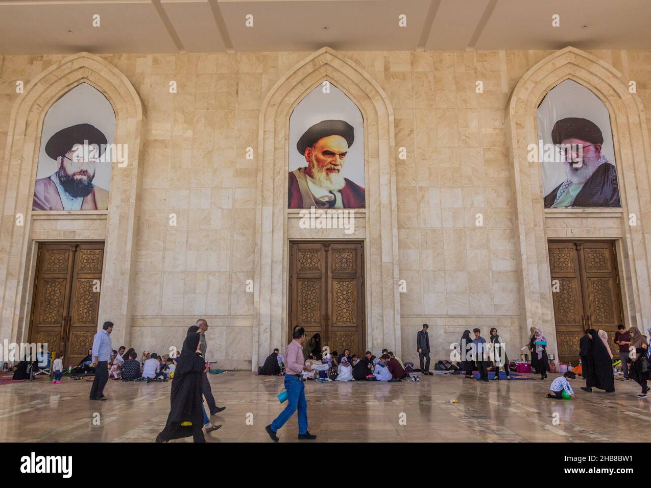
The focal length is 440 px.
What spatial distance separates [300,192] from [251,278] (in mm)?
2930

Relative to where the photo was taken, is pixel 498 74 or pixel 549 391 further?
pixel 498 74

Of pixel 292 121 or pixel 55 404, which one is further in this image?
pixel 292 121

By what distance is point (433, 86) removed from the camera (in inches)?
540

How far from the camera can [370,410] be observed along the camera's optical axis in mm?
6697

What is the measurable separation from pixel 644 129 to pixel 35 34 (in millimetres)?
18166

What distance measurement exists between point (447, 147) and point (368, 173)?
102 inches

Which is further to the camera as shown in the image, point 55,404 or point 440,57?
point 440,57

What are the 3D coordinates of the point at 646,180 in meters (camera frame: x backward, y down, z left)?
(-12.86, -1.85, -9.36)

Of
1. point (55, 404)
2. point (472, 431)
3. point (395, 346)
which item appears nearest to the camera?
point (472, 431)

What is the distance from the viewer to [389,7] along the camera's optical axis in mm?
12042

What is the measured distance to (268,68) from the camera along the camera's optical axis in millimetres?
13881

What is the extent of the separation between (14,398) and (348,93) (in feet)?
36.9

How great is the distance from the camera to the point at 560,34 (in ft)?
42.7

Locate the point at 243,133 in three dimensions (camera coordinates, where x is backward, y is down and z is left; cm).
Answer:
(-1354, -339, 251)

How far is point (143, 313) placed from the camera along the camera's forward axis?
1258 centimetres

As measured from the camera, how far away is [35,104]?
1357 centimetres

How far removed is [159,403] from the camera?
734cm

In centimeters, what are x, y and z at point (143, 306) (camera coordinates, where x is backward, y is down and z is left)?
(-1262, 179, 521)

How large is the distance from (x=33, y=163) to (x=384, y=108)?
35.2 ft

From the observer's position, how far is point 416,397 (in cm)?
800

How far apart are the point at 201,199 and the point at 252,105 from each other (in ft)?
11.0

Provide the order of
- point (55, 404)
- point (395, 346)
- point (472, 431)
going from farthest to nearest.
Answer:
point (395, 346) > point (55, 404) > point (472, 431)
